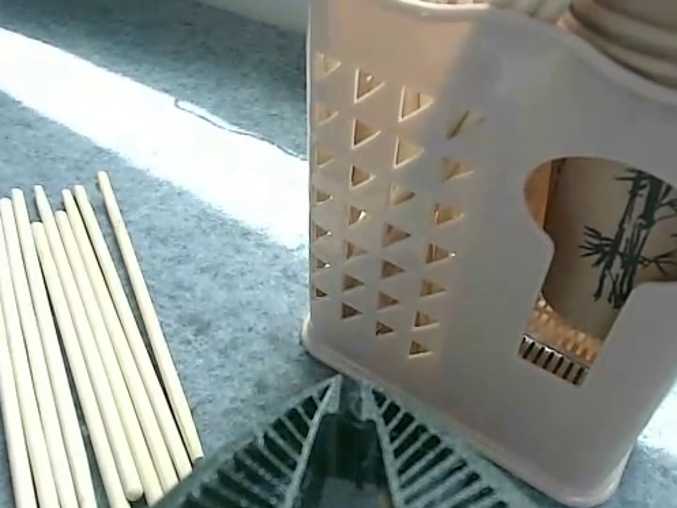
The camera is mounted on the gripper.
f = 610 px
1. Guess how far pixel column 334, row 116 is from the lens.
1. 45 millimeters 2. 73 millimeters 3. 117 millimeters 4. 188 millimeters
4
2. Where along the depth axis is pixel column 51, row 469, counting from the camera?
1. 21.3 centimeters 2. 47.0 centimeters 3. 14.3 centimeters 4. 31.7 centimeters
1
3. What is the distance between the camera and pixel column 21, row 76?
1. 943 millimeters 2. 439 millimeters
2
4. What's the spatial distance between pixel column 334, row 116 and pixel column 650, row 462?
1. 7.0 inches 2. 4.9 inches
1
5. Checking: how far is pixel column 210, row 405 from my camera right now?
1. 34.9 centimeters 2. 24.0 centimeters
2
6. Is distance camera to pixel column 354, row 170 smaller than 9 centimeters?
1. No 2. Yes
1
